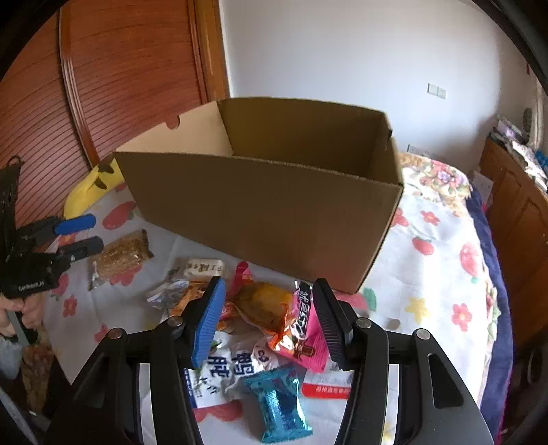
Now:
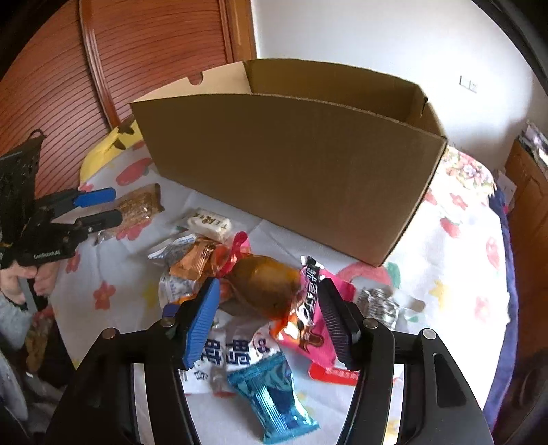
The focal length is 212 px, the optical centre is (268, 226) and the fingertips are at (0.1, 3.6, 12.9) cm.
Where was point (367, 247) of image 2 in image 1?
[343, 277]
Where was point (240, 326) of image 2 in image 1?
[241, 342]
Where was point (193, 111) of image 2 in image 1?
[174, 168]
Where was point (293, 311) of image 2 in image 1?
[287, 327]
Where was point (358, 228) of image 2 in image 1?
[332, 264]
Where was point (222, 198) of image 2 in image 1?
[206, 242]
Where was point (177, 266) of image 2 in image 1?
[176, 309]
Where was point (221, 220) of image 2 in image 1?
[215, 264]
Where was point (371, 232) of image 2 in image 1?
[344, 267]
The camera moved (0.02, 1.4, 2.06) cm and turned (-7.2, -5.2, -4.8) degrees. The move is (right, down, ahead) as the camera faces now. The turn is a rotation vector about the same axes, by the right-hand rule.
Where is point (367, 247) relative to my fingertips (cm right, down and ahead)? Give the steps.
Match in image 1: (343, 277)
Lens distortion: too large to triangulate
Depth ~ 14.9 cm
Right of the camera ~ 7.6 cm
Down from the camera ~ 1.6 cm
From the fingertips = (right, down, depth) - fingertips = (7.6, 1.6, 14.9) - (0.1, 3.6, 12.9) = (7.5, -2.0, 2.0) cm
Between the fingers? no
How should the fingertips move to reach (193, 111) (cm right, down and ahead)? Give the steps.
Match in image 1: (174, 168)
Lens distortion: too large to triangulate
Depth ~ 14.0 cm
Right of the camera ~ -5.8 cm
Down from the camera ~ -9.0 cm
From the fingertips = (right, down, depth) - fingertips = (-5.8, -9.0, 14.0) - (0.1, 3.6, 12.9) = (-5.9, -12.6, 1.1) cm
Between the fingers? no
